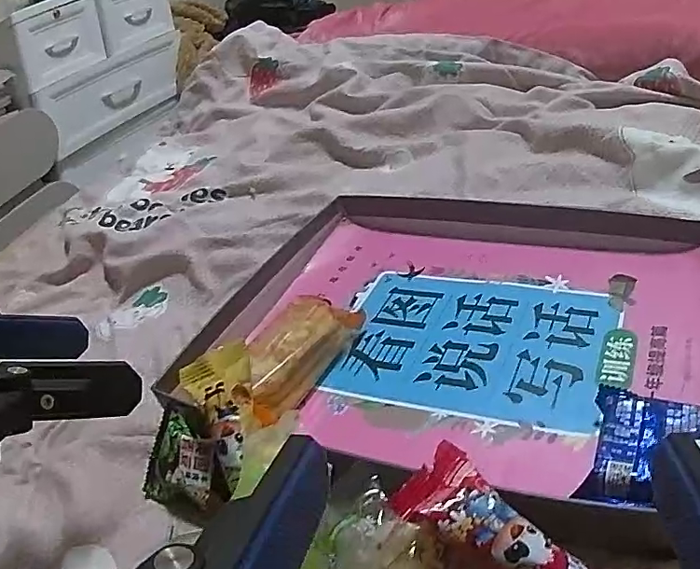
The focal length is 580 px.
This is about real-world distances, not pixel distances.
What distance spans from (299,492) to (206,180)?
0.527m

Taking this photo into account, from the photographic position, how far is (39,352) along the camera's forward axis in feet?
0.768

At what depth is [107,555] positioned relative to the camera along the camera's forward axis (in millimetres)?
254

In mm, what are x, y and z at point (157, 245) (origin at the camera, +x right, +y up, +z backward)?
(-175, 34, -494)

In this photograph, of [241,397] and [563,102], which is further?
[563,102]

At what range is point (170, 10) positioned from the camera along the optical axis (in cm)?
158.0

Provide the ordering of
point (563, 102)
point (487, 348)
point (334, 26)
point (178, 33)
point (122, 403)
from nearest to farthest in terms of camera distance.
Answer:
point (122, 403)
point (487, 348)
point (563, 102)
point (334, 26)
point (178, 33)

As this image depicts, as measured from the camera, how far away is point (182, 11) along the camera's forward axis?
5.578ft

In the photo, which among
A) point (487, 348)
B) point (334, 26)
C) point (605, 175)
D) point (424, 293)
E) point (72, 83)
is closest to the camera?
point (487, 348)

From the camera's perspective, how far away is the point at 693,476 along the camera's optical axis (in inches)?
3.28

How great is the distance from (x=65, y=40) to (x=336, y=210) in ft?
4.225

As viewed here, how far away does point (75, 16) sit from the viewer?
130.3 cm

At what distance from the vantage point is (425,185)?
1.617 feet

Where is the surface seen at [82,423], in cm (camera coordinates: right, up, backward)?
(-17.8, -8.6, -33.7)

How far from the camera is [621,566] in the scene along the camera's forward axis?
0.188 meters

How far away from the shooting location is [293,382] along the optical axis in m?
0.310

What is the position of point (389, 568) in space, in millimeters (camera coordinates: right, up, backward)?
(9, -96, -179)

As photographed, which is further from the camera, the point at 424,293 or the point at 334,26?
the point at 334,26

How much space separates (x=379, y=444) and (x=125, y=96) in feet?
4.983

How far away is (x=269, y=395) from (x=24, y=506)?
0.181m

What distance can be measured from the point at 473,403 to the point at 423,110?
0.393 metres

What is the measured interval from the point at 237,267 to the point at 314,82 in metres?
0.368

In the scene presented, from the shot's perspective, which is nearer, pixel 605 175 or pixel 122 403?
pixel 122 403
